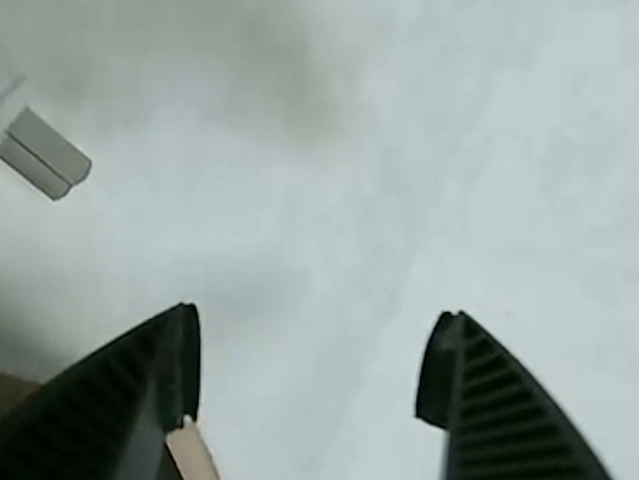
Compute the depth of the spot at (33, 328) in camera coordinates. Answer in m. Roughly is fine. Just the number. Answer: 0.17
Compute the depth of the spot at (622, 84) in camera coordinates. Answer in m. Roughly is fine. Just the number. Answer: 0.15
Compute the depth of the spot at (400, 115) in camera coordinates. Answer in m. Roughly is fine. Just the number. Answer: 0.15
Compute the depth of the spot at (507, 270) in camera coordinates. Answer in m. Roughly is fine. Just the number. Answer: 0.17
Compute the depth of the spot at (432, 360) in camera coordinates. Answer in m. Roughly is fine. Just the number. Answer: 0.12
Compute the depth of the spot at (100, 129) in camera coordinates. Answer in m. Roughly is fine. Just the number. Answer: 0.15
